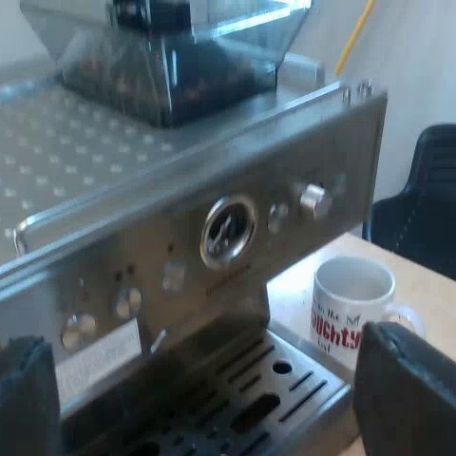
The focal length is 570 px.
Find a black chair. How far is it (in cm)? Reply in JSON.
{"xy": [449, 199], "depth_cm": 121.5}
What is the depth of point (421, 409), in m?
0.091
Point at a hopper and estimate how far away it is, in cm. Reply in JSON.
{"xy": [164, 57], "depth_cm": 33.7}
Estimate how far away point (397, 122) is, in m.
1.442
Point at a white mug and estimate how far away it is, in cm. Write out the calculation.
Position in the image: (352, 309)
Edge pixels: (310, 329), (395, 285)
Size in pixels = sqrt((395 - 310)^2 + (329 - 285)^2) = 96 px
Physical size: about 10.1 cm
Distance from the camera = focal length * physical size / size in pixels = 570 * 10.1 / 96 = 60.0 cm
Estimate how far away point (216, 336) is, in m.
0.558
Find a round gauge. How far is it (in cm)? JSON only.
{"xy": [228, 230], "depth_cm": 33.4}
